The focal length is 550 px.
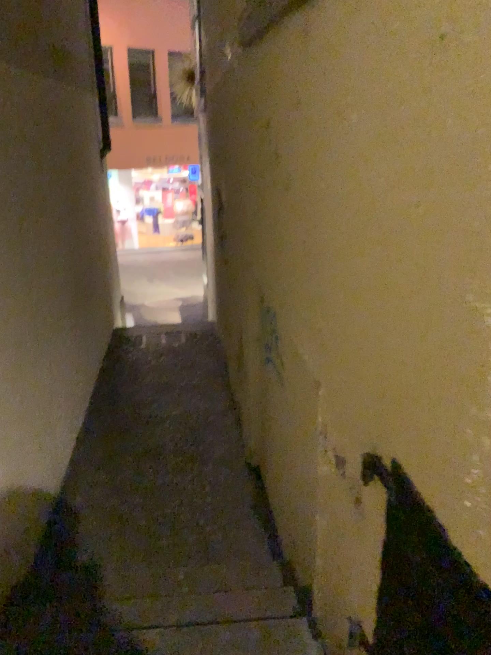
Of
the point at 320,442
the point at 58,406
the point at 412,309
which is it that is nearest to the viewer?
the point at 412,309

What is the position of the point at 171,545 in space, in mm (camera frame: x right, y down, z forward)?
(-405, 1243, 3027)

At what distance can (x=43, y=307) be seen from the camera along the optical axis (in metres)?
3.58

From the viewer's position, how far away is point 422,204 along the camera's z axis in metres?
0.96

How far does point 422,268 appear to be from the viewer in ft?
3.20

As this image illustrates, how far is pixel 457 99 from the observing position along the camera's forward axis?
32.4 inches

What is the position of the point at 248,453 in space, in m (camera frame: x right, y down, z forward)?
(0.03, 0.94, 3.87)

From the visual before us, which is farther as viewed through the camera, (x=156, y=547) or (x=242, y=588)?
(x=156, y=547)

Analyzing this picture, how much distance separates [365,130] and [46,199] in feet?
10.4

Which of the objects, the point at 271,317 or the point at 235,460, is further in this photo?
the point at 235,460

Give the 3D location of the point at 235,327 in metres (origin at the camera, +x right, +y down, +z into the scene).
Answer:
(-0.08, 0.06, 4.88)

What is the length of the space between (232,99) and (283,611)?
2.69 metres

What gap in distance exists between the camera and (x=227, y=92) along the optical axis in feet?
11.4

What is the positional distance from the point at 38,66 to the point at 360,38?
3.46 m

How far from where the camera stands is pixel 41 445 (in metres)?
3.26

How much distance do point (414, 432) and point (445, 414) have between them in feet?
0.50

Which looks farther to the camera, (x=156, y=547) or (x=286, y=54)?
(x=156, y=547)

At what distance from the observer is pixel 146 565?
2.78m

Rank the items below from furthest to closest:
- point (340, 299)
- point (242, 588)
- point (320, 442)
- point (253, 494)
point (253, 494), point (242, 588), point (320, 442), point (340, 299)

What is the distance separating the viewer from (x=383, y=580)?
1.28 meters

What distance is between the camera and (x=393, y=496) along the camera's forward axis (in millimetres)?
1196

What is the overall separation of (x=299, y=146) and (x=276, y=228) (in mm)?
505

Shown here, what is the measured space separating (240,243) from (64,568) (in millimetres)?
2241
